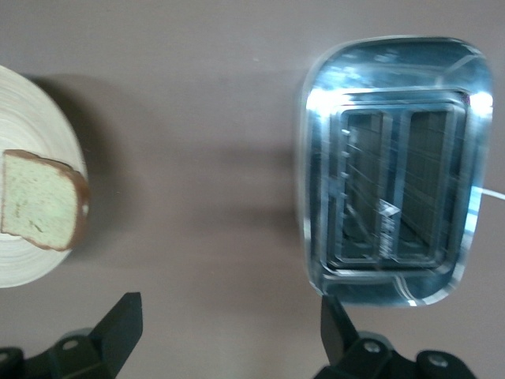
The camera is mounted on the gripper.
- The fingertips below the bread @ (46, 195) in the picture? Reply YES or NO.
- YES.
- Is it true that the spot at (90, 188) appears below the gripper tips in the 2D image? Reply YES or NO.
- NO.
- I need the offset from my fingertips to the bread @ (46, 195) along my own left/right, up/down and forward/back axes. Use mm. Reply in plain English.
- 302 millimetres to the left, 18 millimetres up and 301 millimetres forward, gripper frame.
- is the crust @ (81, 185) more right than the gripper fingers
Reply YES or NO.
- NO.
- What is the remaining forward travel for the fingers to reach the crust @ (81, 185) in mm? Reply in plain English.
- Something like 290 millimetres.
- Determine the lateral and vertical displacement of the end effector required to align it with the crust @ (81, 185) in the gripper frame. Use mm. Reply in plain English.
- To center the crust @ (81, 185) on the tool axis, the gripper moves 241 millimetres to the left and 34 millimetres up.
